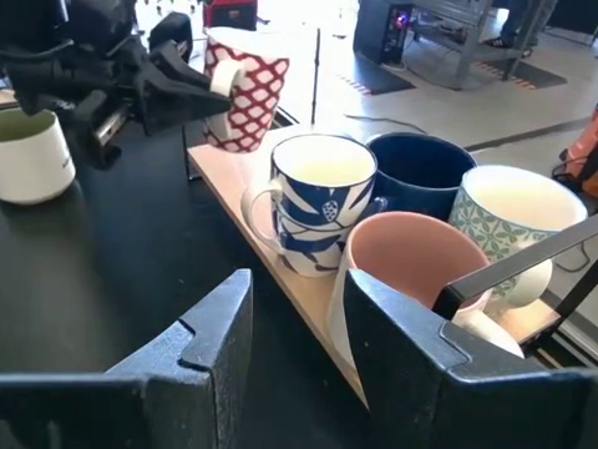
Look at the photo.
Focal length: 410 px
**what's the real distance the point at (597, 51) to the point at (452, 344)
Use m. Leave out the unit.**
5.07

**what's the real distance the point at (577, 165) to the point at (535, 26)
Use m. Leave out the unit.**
1.71

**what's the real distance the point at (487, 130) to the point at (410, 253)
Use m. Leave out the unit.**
2.65

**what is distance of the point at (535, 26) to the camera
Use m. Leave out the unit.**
3.16

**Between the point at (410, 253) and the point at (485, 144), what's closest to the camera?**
point at (410, 253)

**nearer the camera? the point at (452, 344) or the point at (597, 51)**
point at (452, 344)

